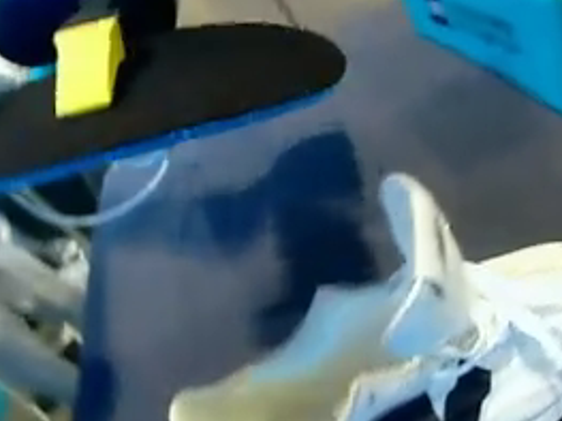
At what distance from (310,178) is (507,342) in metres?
0.349

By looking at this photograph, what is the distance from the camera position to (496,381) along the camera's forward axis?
208 millimetres

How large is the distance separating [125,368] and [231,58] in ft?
1.339

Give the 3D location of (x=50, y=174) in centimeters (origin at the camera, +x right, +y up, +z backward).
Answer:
(-7.2, 1.6, -12.9)

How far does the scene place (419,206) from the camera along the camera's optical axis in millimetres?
164

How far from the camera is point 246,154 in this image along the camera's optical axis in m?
0.650

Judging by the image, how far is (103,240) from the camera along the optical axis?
72.5cm

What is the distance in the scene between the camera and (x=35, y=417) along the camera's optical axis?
1823mm

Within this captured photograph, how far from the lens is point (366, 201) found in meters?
0.450

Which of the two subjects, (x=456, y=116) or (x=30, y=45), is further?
(x=456, y=116)

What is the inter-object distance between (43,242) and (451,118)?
2.455m

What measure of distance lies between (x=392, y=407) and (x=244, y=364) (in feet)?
0.676

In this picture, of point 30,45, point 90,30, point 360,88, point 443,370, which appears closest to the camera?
point 90,30

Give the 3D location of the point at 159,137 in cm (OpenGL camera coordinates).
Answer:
(-3.7, 2.3, -13.3)

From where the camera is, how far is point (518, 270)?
239 mm

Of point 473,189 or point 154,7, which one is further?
point 473,189

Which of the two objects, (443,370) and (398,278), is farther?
(398,278)

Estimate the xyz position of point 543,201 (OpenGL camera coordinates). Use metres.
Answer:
(0.221, 0.020, -0.342)

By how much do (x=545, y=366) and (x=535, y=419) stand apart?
3.6 cm

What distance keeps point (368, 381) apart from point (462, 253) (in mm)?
202

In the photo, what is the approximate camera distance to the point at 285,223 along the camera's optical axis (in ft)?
1.609

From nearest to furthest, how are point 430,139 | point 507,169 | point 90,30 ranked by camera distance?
point 90,30, point 507,169, point 430,139

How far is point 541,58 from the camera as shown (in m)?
0.391
